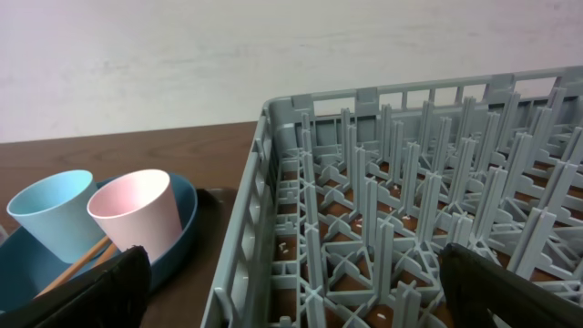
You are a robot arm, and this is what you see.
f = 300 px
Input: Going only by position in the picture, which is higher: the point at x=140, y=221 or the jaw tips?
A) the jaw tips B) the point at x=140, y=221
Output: B
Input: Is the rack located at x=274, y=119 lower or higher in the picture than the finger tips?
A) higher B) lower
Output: A
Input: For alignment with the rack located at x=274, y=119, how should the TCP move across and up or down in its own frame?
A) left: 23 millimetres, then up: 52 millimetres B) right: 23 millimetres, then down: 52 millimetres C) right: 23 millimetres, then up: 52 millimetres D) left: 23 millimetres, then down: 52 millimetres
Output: D
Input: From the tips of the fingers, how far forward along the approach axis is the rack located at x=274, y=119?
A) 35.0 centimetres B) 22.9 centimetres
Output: A
